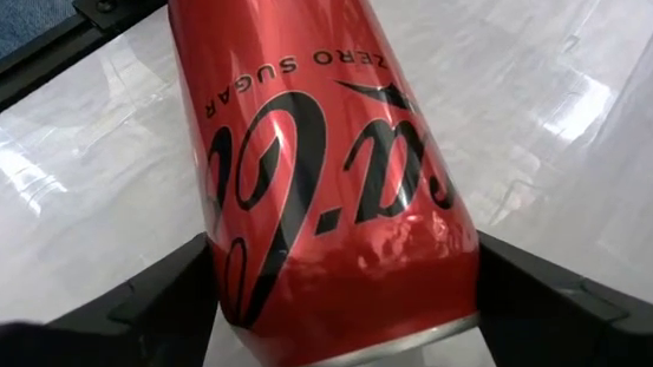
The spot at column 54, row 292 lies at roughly 0.12 meters from the camera.
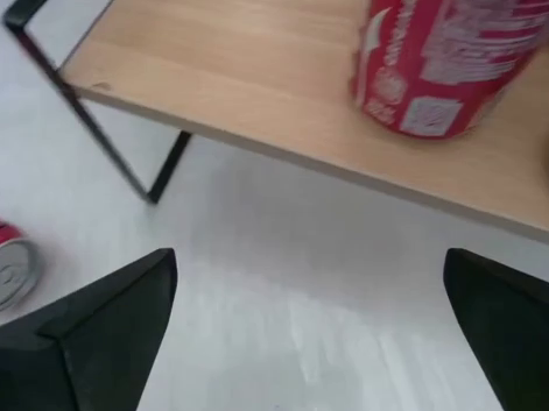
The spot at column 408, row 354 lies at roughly 0.27 meters from the camera.
